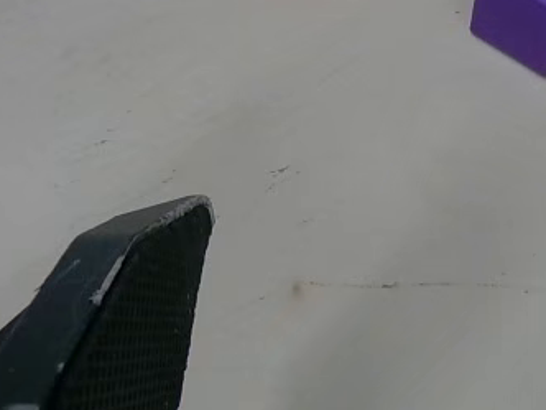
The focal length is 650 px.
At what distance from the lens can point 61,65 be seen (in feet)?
0.680

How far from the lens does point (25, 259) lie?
7.01 inches

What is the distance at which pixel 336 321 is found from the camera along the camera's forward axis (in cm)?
15.6

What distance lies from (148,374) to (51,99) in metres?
0.142

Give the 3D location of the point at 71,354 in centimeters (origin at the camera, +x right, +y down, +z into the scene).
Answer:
(-1.8, 1.4, 6.4)

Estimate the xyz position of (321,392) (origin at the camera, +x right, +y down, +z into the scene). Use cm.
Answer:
(1.1, 4.2, 14.8)

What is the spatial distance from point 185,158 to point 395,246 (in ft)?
0.209

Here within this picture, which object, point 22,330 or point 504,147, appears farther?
point 504,147

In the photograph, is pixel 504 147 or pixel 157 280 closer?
pixel 157 280

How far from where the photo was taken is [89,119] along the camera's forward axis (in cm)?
19.6

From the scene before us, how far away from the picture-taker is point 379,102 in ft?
0.598

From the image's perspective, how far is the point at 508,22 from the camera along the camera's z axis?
172 millimetres

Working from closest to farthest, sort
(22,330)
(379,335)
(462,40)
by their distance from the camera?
1. (22,330)
2. (379,335)
3. (462,40)

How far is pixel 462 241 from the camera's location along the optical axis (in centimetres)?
15.9

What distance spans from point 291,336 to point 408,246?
0.119 feet

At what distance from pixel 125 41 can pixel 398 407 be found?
137mm

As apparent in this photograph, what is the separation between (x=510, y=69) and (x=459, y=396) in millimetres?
95

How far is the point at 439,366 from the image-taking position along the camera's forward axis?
14.6 cm

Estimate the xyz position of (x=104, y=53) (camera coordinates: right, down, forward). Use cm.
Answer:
(-5.2, -4.7, 20.7)

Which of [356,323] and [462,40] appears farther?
[462,40]

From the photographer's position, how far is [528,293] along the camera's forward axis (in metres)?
0.149

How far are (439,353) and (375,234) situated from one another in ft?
0.111

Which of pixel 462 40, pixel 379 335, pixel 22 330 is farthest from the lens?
pixel 462 40
